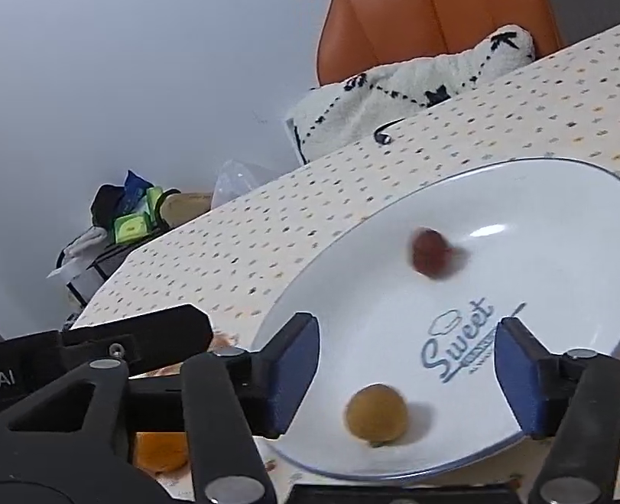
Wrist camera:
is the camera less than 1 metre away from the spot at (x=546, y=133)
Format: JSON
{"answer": true}
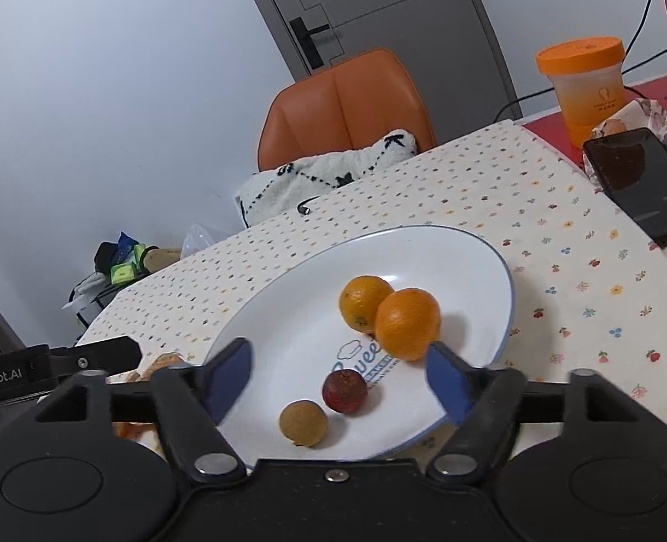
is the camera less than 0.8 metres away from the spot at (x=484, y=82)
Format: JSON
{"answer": false}
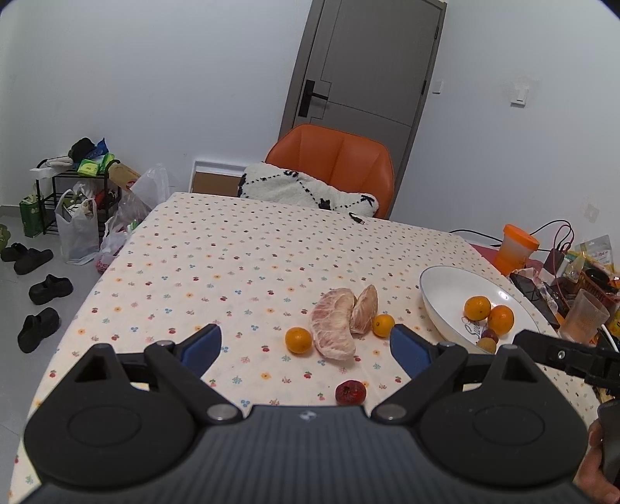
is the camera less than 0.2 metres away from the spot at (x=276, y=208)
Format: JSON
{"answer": false}
